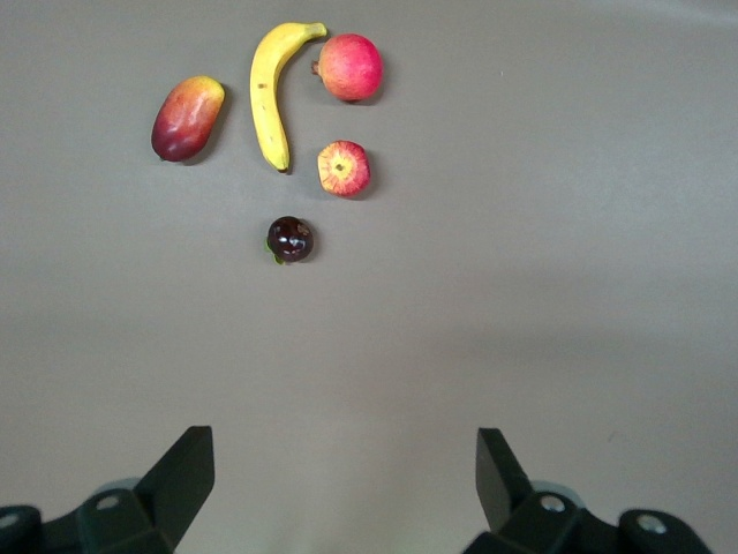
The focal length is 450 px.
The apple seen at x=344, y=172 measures 6 centimetres across.
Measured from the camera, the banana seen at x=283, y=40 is 55 centimetres away.
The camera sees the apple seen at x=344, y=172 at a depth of 55 centimetres.
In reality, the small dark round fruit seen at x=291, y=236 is 6 centimetres wide.
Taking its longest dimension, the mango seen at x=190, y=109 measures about 12 centimetres.
